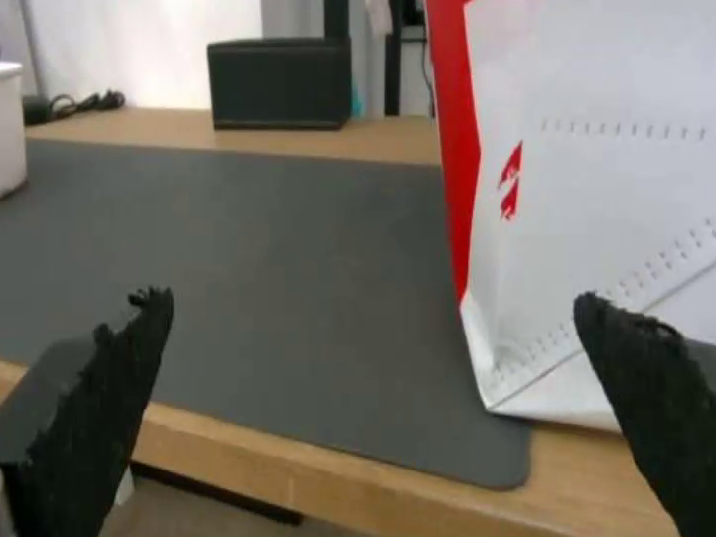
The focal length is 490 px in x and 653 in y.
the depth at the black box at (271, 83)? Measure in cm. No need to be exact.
around 73 centimeters

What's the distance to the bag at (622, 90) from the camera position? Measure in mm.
around 180 millimeters

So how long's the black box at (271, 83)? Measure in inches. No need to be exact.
around 8 inches

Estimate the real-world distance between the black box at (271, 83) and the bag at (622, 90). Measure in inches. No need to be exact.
around 24 inches

